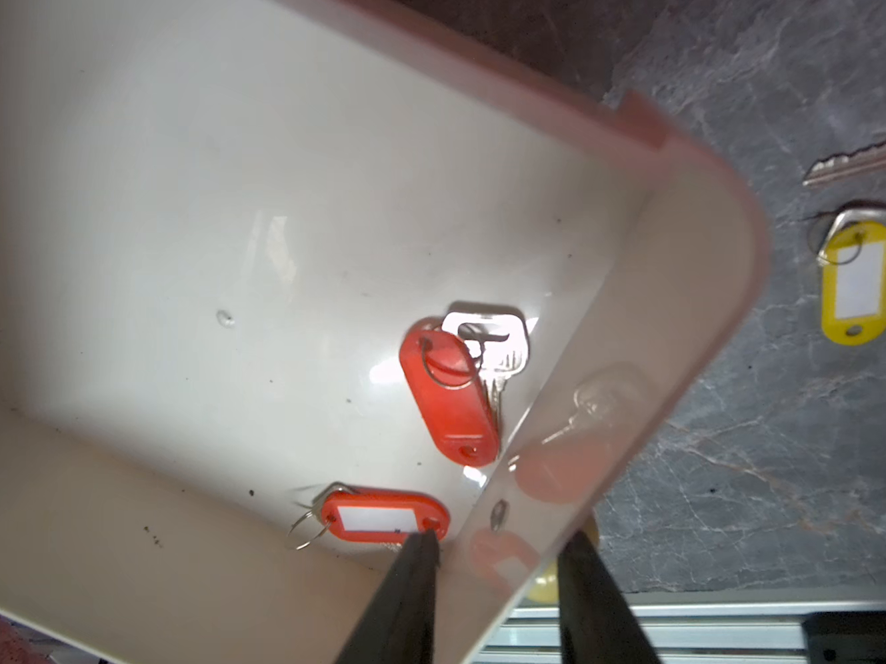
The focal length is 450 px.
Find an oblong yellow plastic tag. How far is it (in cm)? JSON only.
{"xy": [860, 255], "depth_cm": 16.5}
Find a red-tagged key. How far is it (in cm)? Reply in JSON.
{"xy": [438, 367], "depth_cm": 13.0}
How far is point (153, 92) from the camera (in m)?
0.11
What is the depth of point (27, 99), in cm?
11.5
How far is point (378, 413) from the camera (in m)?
0.14
